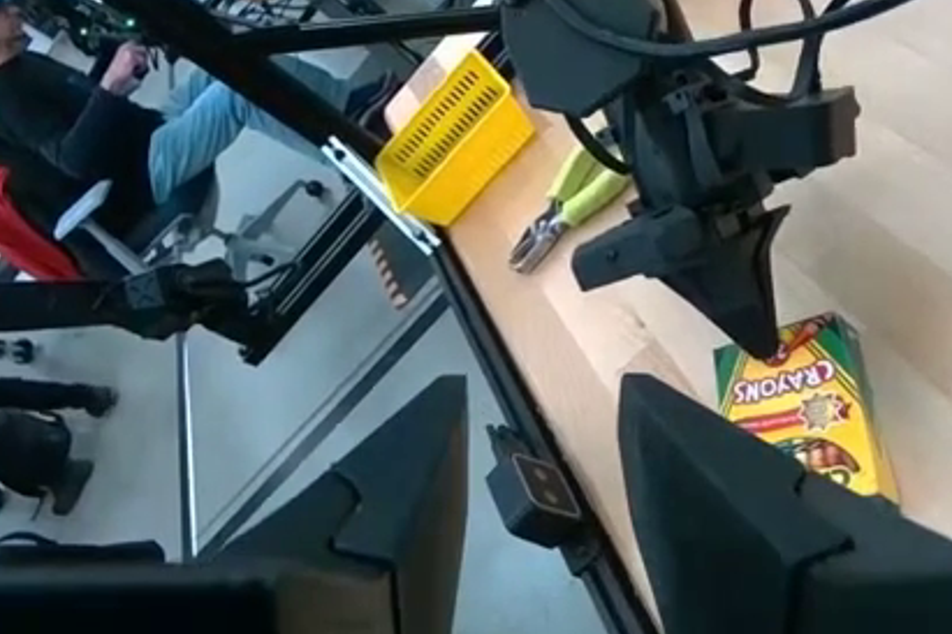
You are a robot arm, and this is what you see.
Length of the yellow basket (mm)? A rough figure will do. Say it as you would aloud. Answer: One hundred fifty-six millimetres.
Which one's nearer, the yellow basket or the pliers? Answer: The pliers.
Taking depth into account, what's the distance between the pliers at (573, 211) and the yellow basket at (425, 158) (mm)? A rough figure will do. Say it as you would aloud. Answer: Two hundred twenty-six millimetres.
